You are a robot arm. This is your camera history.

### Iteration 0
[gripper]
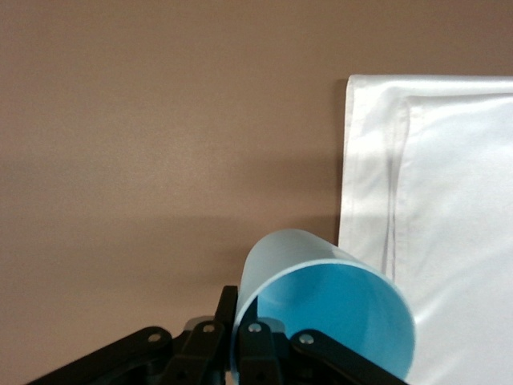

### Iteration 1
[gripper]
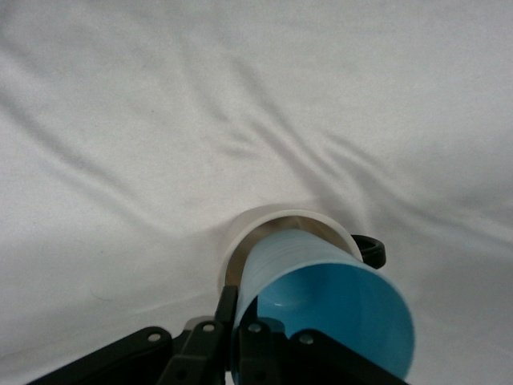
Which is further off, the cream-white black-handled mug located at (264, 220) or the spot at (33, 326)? That's the spot at (33, 326).
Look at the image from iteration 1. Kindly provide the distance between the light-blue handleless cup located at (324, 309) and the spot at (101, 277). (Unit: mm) It's about 187mm.
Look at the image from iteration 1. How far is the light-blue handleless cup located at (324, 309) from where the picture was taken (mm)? That's 191mm.
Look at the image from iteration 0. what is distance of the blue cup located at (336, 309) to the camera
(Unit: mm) The camera is 186mm from the blue cup located at (336, 309).
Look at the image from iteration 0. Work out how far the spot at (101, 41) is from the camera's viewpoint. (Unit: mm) 252mm.
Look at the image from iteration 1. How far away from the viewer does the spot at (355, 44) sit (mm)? Depth: 281mm.
